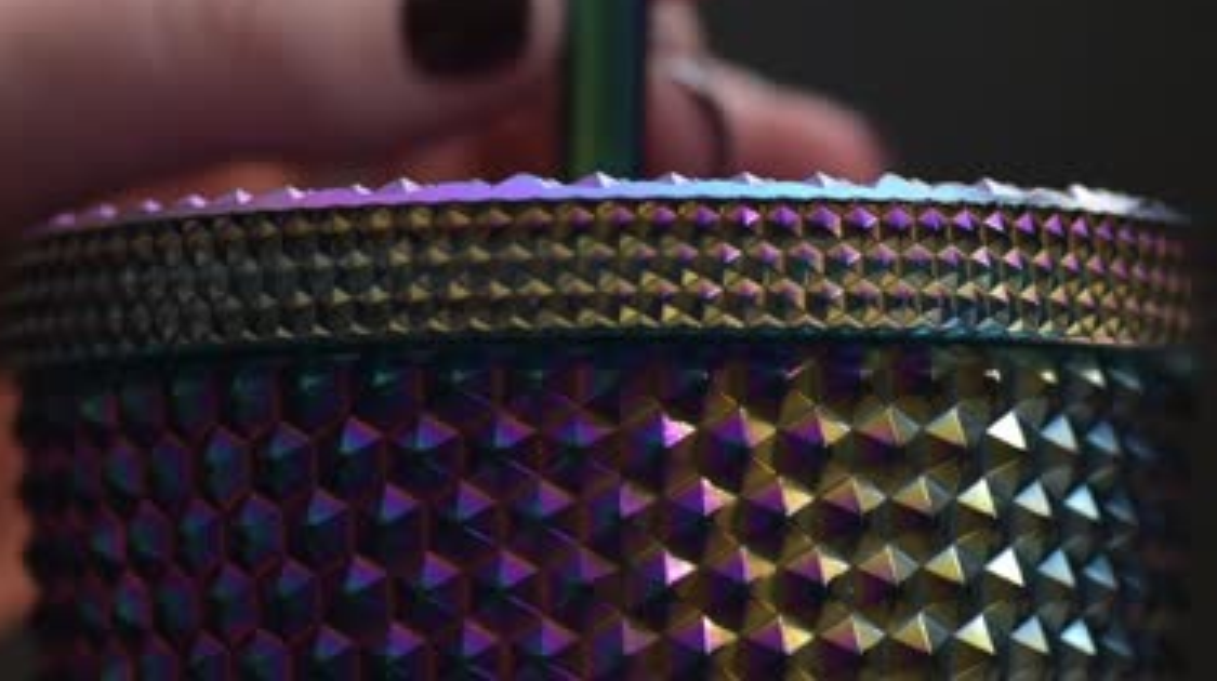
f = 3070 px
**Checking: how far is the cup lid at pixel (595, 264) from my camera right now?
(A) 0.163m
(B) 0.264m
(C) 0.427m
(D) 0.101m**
B

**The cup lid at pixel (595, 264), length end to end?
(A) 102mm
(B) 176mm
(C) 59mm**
A

